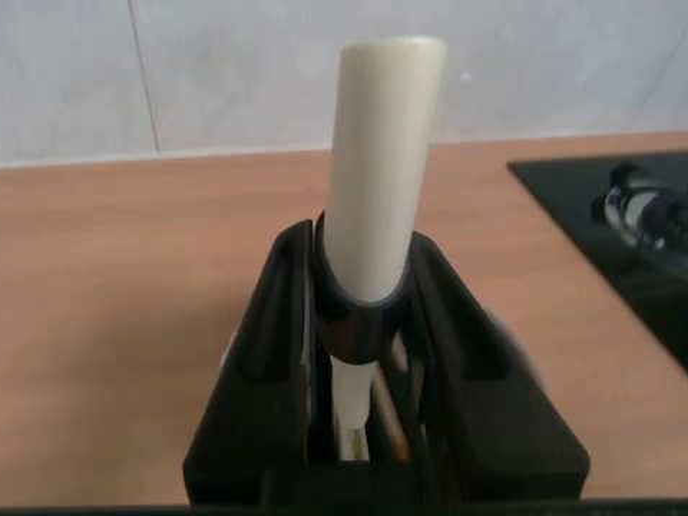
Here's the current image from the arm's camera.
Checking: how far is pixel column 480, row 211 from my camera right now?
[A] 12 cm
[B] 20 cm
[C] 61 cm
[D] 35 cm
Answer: C
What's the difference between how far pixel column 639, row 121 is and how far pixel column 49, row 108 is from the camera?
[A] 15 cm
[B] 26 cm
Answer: B
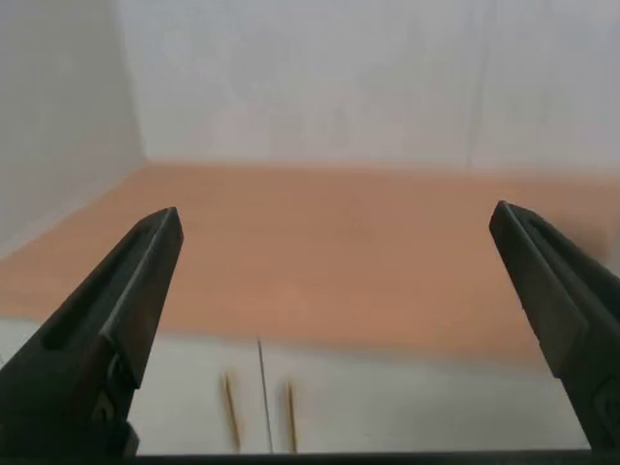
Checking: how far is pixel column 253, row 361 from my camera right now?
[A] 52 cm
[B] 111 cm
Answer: A
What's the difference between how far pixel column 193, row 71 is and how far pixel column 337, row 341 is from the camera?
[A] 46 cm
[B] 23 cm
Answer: A
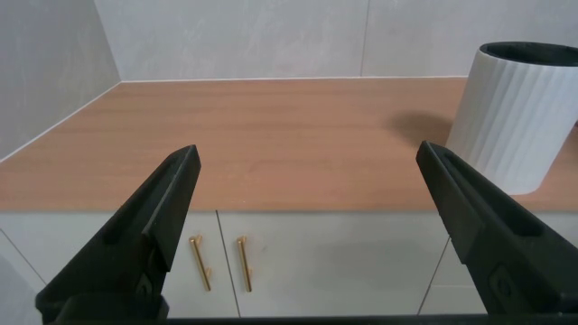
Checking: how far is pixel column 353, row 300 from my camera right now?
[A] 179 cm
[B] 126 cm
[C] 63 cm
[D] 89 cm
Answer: C
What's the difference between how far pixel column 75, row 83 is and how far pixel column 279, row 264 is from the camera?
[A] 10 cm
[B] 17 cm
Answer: B
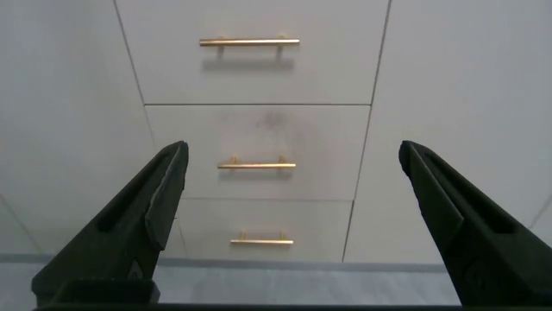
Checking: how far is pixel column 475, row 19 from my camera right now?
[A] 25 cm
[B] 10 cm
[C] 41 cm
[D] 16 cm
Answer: C
